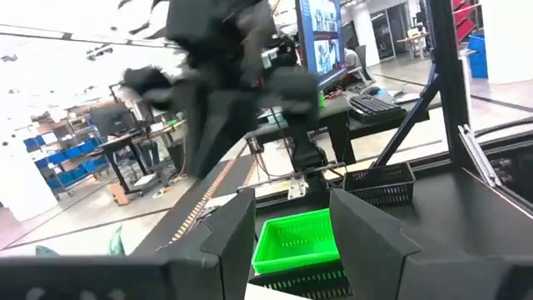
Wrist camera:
1. If the hand keeps moving straight where it points, how far until the fingertips are level with the top green basket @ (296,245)? Reply in plain English.
290 mm ahead.
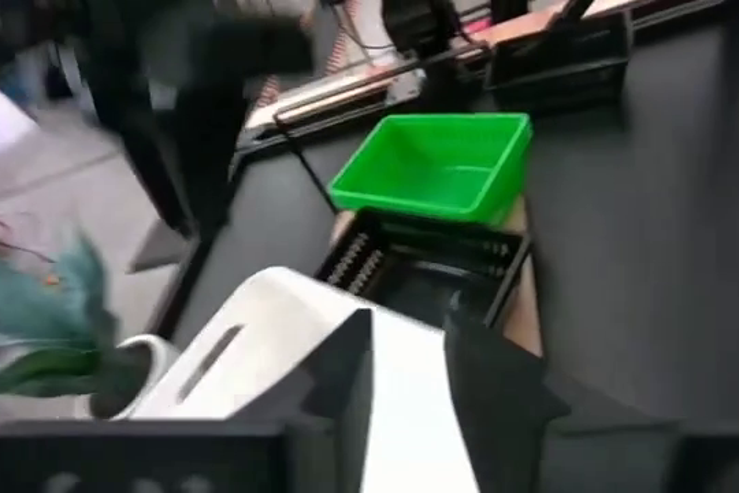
2. If the hand keeps moving straight where it points, how far until the fingertips are level with the top green basket @ (434,166)? Reply in plain English.
368 mm ahead.
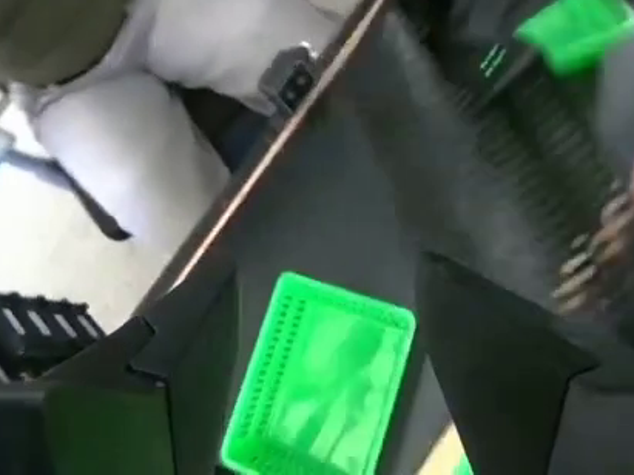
3. If the hand keeps moving straight where it points, how far until the fingertips are level with the top green basket @ (315,406)? Reply in plain English.
243 mm ahead.
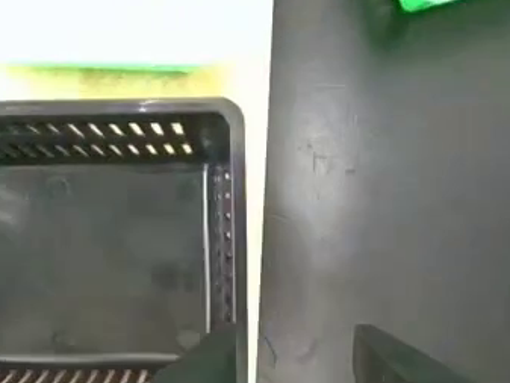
4. If the hand keeps moving straight where it points, how far until the fingertips are level with the black slotted basket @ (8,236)? Reply in plain English.
119 mm ahead.
